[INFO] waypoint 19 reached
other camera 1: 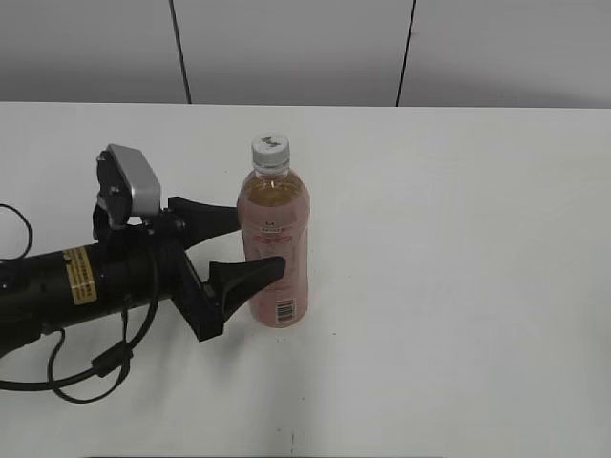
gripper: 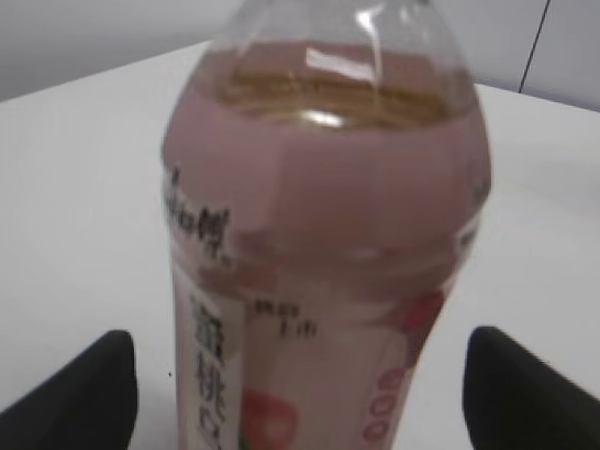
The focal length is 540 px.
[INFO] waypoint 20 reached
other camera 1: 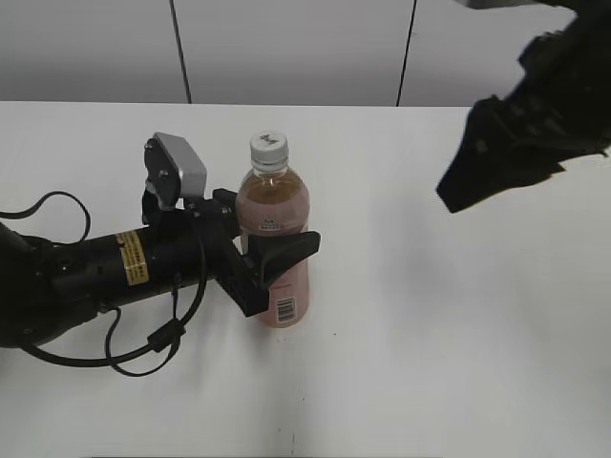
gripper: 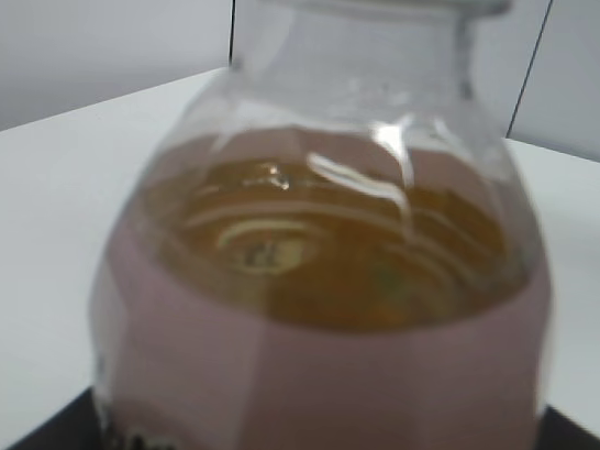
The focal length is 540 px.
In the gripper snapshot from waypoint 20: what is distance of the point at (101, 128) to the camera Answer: 483 mm
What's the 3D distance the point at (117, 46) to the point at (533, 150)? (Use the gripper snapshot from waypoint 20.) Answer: 478 mm
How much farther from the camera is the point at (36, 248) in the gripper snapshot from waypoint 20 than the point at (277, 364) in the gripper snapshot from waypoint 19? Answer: 227 mm
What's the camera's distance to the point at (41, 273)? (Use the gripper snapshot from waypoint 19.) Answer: 286 mm
